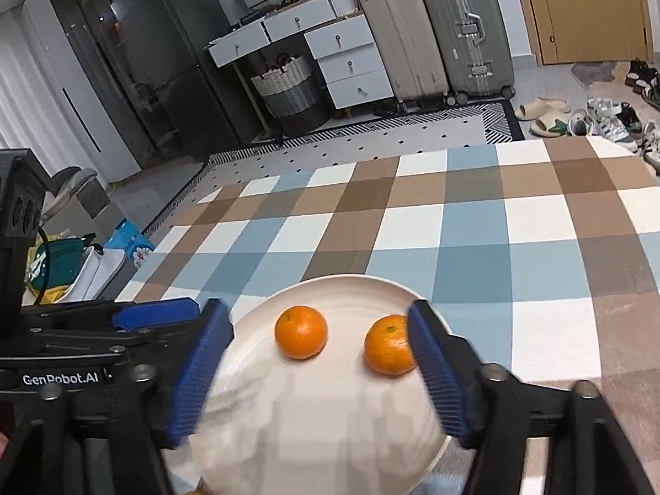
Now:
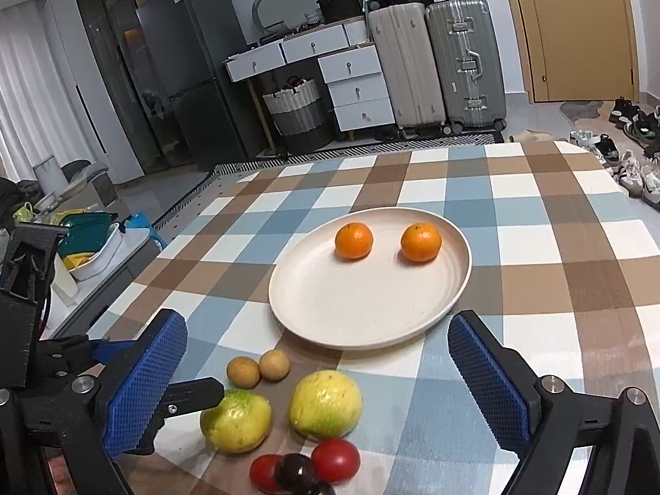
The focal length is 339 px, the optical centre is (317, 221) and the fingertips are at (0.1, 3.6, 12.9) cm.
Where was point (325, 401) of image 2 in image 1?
out of view
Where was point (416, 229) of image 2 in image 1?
[385, 332]
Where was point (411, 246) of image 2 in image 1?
[378, 359]
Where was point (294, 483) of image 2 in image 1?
out of view
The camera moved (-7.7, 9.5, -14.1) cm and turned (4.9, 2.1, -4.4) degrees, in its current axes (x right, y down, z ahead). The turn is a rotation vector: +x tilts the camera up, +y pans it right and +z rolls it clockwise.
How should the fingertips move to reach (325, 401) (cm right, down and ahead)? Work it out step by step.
Same point in image 1: out of view, so can't triangulate
Depth: about 21.4 cm
Right of the camera: about 0.5 cm
Down from the camera: about 12.7 cm
Offset = (right, down, depth) - fingertips = (0.5, 12.7, 21.4) - (0.1, 3.6, 12.9) = (0.4, 9.1, 8.5) cm
Between the fingers? no
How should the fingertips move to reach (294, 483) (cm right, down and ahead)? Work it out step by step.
Same point in image 1: out of view, so can't triangulate
Depth: about 17.3 cm
Right of the camera: about -1.5 cm
Down from the camera: about 17.1 cm
Offset = (right, down, depth) - fingertips = (-1.5, 17.1, 17.3) - (0.1, 3.6, 12.9) = (-1.6, 13.5, 4.4) cm
Between the fingers? no
